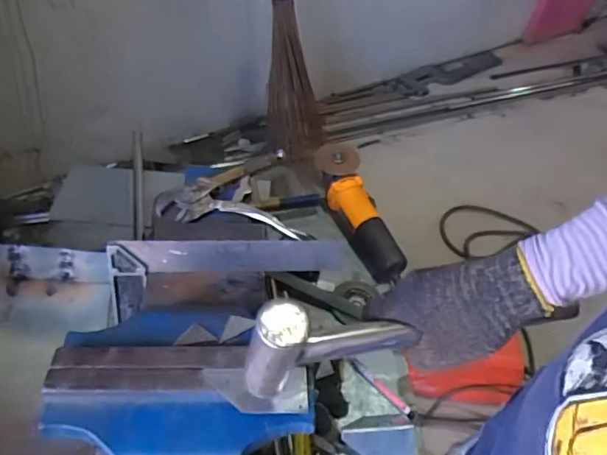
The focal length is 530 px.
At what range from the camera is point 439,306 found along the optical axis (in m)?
0.416

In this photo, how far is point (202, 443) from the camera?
49.4cm

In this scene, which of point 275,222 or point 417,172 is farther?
point 417,172

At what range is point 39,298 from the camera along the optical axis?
2.714ft

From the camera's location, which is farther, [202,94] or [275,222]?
[202,94]

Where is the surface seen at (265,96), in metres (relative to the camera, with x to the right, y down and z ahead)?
(-0.138, -0.476, 1.948)

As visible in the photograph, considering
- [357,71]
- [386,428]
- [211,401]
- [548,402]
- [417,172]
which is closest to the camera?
[548,402]

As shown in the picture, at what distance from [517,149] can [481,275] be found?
1.915 metres

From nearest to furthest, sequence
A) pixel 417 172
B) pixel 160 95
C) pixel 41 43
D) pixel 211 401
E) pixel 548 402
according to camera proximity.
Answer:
1. pixel 548 402
2. pixel 211 401
3. pixel 41 43
4. pixel 160 95
5. pixel 417 172

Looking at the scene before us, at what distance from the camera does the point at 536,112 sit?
2.331 metres

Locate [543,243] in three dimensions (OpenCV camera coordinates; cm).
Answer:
(18.2, 1.2, 40.6)

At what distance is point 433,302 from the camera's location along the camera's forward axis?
16.54 inches

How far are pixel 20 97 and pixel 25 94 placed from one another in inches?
0.62

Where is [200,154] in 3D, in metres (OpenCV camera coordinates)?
(-0.376, -0.264, 1.942)

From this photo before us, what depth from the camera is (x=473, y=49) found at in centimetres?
258.1

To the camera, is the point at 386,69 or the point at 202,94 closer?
the point at 202,94

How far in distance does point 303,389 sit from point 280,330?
0.496 feet

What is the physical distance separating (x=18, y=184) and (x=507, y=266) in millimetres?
1636

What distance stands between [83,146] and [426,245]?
46.20 inches

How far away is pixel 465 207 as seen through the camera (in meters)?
1.867

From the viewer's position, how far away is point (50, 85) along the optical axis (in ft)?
5.132

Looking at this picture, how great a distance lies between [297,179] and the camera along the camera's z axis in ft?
5.819

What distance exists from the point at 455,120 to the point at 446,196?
49.6 cm
